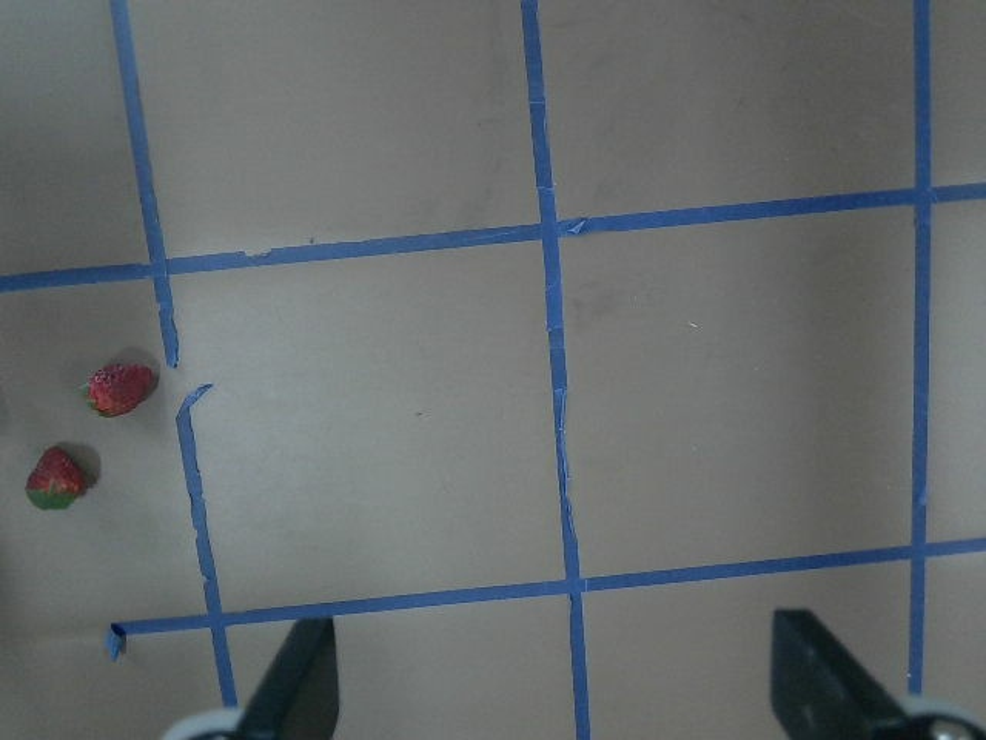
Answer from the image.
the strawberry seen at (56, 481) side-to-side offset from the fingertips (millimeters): 287 left
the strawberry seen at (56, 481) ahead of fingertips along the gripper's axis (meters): 0.276
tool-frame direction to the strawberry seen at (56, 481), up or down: down
